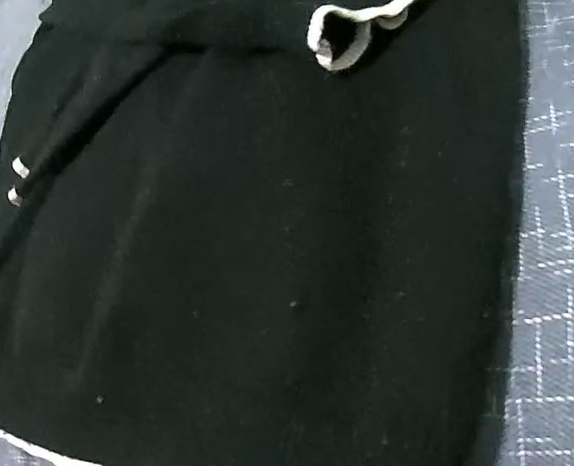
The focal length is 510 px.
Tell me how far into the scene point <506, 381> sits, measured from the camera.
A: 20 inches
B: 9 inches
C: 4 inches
C
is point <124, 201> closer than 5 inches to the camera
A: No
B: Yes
A
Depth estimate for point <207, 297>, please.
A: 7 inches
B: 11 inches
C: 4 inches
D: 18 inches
A
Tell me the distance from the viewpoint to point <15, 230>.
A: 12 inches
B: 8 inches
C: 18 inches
A
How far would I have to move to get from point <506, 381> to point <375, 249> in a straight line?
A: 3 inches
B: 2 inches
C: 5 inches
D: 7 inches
B
